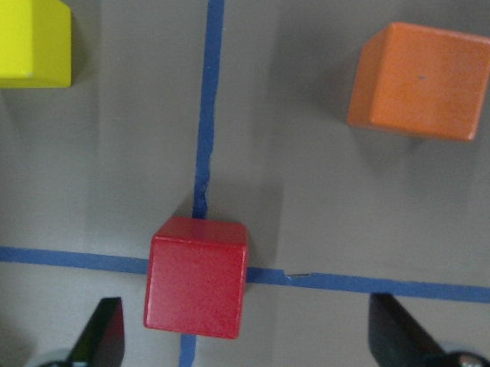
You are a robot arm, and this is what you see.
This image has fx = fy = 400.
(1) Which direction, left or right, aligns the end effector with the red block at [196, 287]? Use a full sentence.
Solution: The lateral correction needed for the red block at [196, 287] is to the left.
